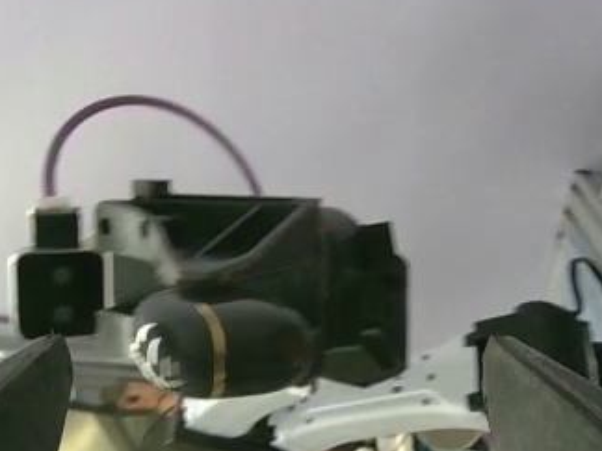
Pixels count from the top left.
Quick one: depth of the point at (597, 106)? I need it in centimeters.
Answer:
75.3 centimeters
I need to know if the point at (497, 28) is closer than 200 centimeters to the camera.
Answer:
Yes
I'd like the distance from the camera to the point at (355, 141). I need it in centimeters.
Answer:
78.3 centimeters
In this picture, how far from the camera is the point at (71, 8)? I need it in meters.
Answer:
0.723 meters
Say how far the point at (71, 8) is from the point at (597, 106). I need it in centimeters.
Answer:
54.3 centimeters
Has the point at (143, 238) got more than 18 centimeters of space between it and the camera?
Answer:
Yes
